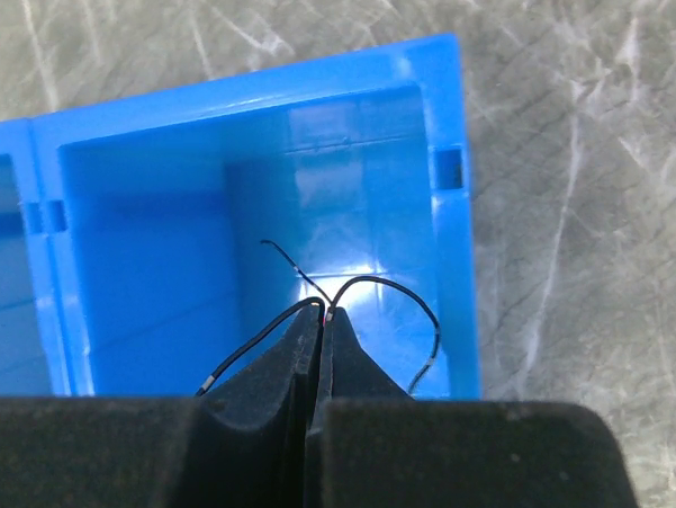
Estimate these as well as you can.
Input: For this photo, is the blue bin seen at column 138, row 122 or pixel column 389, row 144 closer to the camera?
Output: blue bin seen at column 138, row 122
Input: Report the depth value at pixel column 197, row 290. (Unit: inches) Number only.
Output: 9.8
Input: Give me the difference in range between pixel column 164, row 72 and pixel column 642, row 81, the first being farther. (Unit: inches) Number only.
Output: 2.8
